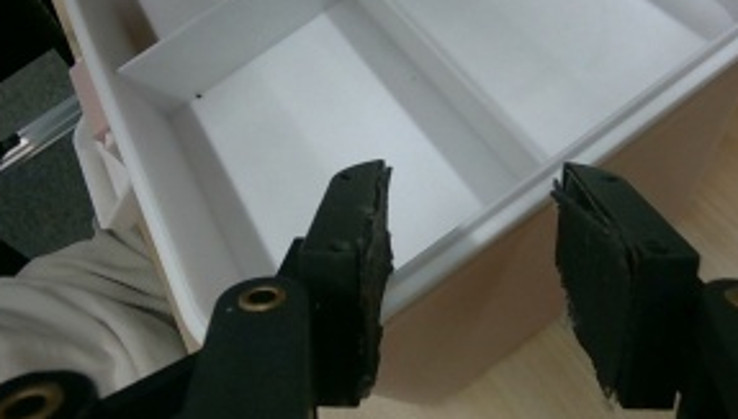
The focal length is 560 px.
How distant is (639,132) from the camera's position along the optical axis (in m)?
0.104

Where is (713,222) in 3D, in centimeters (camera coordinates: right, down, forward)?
(14.0, 0.6, 21.5)

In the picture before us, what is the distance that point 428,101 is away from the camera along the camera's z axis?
0.658 ft

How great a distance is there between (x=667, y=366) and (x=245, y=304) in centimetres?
5.5

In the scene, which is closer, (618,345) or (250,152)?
(618,345)

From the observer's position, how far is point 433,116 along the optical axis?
0.198 m

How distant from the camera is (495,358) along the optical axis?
20.9 cm

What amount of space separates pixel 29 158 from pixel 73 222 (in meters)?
0.257

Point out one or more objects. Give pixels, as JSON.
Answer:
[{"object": "white tray", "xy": [600, 6]}]

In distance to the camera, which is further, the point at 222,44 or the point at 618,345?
the point at 222,44

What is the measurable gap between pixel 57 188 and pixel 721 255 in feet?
4.480

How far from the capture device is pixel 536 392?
0.214 meters

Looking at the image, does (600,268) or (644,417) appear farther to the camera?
(644,417)

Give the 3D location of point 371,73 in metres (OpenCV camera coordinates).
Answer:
(0.001, -0.052, 0.213)

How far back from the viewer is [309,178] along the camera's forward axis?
0.204 m

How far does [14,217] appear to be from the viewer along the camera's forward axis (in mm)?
1312

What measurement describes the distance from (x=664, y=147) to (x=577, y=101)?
5.5 centimetres

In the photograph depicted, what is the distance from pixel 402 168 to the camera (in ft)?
0.639
